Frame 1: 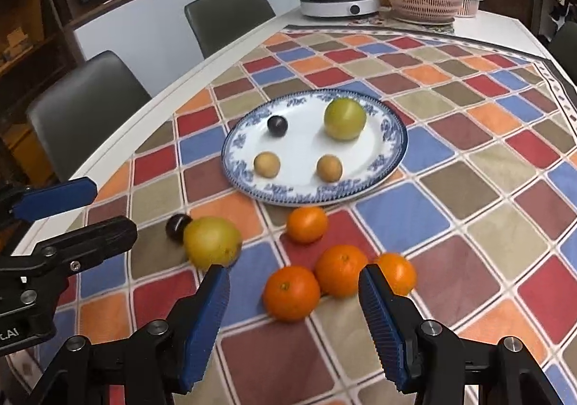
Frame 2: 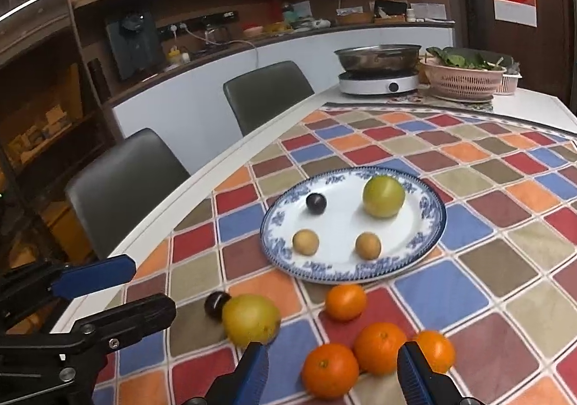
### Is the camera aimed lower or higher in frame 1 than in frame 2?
Lower.

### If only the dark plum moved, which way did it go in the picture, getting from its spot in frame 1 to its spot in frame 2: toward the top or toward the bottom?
Toward the bottom.

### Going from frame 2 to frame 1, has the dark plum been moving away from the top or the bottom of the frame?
The bottom.

